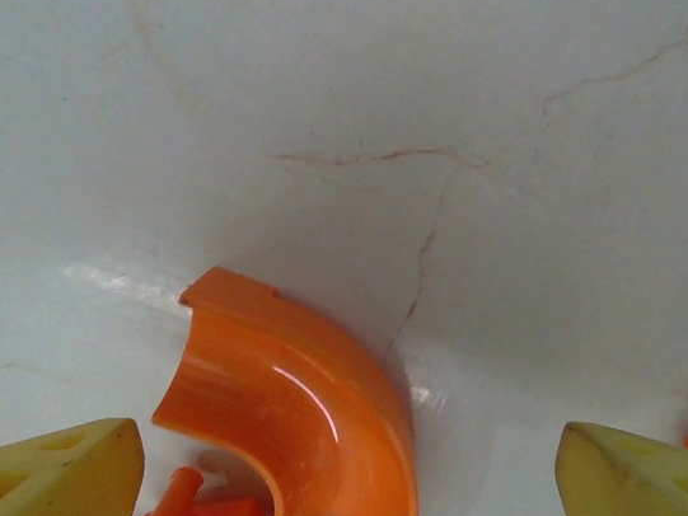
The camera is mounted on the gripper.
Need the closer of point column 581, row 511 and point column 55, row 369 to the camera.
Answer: It looks like point column 581, row 511 is nearer.
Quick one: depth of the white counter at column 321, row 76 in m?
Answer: 0.10 m or so.
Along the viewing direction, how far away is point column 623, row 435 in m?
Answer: Somewhere near 0.08 m.
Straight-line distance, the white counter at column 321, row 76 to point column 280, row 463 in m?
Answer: Approximately 0.08 m.
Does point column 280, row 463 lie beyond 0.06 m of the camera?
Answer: Yes
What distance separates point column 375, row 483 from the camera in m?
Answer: The camera is 0.10 m from point column 375, row 483.
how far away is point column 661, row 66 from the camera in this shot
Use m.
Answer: Roughly 0.09 m from the viewpoint.
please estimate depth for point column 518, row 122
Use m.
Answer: Estimated at 0.10 m.
